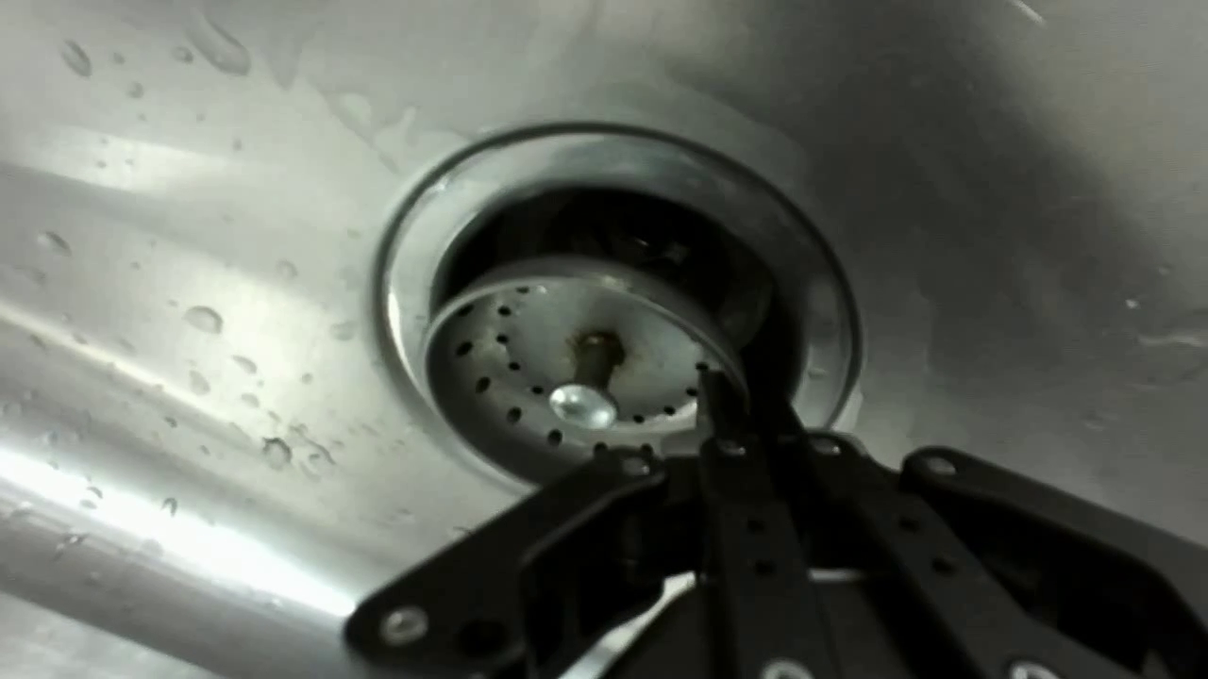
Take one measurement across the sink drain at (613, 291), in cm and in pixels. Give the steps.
Actual span ≈ 10.6 cm
Edge pixels: (388, 337), (827, 249)
Apparent span = √((827 − 388)² + (337 − 249)²) = 448 px
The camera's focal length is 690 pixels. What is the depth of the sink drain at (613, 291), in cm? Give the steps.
Depth = focal length × actual span / apparent span = 690 × 10.6 / 448 = 16.3 cm
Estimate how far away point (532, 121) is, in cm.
13.3
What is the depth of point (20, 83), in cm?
14.2
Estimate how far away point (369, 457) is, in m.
0.20
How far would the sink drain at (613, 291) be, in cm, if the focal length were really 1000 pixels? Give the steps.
Depth = focal length × actual span / apparent span = 1000 × 10.6 / 448 = 23.7 cm
